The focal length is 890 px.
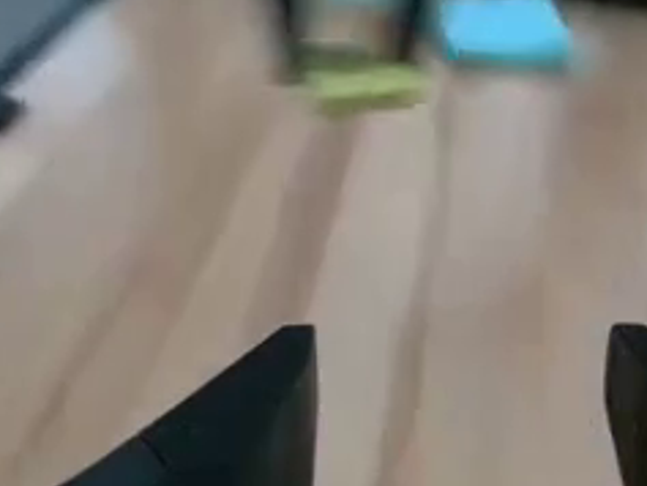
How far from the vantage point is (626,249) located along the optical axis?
38.6cm

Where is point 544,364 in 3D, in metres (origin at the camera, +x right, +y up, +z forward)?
(0.083, -0.045, 0.329)

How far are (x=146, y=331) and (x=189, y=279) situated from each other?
3.2 cm

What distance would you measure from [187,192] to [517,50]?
0.756 ft

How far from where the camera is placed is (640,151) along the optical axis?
0.454 metres

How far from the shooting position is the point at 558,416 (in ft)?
1.018

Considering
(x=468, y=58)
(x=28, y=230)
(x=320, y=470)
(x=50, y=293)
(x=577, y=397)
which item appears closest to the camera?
(x=320, y=470)

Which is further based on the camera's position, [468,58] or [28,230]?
[468,58]

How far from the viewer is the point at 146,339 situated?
32.8cm

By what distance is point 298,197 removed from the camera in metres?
0.402

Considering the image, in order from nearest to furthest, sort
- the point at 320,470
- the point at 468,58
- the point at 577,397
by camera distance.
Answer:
the point at 320,470, the point at 577,397, the point at 468,58

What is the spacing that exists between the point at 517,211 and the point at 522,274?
0.148 feet

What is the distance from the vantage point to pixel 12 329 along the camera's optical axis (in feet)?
1.074

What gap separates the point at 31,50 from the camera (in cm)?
49.6

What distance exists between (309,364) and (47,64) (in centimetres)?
42.8

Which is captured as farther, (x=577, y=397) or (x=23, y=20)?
(x=23, y=20)

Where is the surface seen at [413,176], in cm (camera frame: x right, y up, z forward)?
(4.4, 3.2, 42.2)

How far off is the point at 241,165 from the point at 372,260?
8.8 cm

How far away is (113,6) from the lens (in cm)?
54.5

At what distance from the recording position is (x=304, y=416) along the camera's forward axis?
0.306 ft

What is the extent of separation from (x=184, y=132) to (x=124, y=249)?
0.309 ft

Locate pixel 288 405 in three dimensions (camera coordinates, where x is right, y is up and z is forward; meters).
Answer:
(-0.003, -0.015, 0.085)

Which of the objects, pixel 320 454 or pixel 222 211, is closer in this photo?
pixel 320 454
